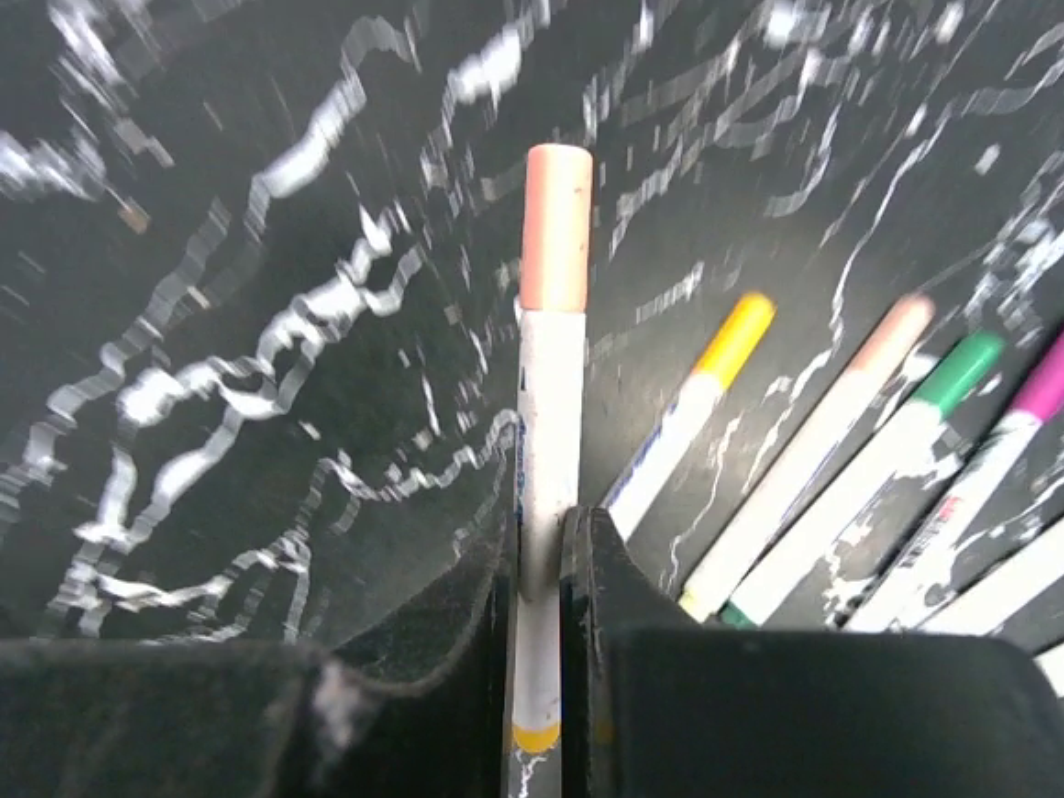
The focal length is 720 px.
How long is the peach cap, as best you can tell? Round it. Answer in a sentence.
The longest side of the peach cap is approximately 3 cm.
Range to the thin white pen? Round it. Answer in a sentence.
The depth of the thin white pen is 14 cm.
